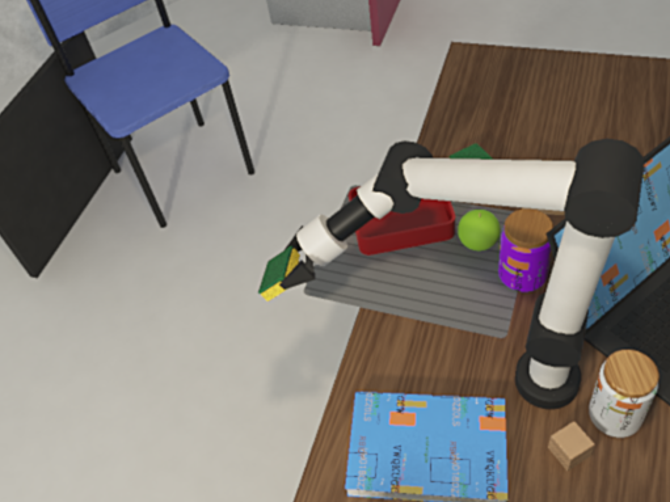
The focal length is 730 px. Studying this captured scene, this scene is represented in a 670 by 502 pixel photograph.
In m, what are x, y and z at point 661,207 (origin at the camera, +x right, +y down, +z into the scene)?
(0.571, -0.076, 1.274)

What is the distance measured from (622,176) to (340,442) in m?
0.63

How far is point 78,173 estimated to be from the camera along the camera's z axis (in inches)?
103.11

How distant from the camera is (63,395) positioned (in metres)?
2.20

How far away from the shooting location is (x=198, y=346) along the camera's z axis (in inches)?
88.53

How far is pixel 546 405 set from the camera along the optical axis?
3.822 feet

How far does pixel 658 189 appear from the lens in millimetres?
1262

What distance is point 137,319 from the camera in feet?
7.69

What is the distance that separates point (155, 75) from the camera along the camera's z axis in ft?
7.85

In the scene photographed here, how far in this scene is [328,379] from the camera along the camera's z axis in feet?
6.96

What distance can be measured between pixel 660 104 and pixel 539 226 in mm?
575

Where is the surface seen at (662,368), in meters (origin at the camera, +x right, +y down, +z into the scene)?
(0.532, 0.191, 1.184)

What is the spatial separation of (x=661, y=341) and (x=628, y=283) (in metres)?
0.11

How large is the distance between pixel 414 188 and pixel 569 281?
0.27 metres

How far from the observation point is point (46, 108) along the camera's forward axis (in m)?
2.41

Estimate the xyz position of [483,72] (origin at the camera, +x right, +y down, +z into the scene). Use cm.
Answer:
(35.3, -42.5, 173.3)

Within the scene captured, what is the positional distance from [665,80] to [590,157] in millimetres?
964
